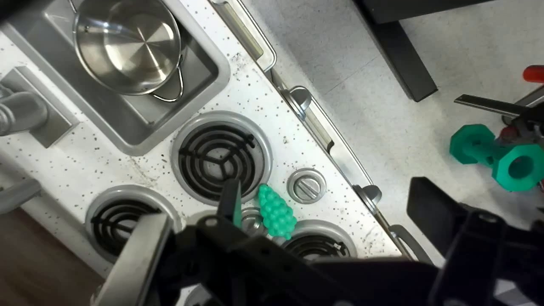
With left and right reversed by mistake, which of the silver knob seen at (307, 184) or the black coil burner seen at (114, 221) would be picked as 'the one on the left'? The silver knob
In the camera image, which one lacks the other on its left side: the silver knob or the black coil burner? The black coil burner
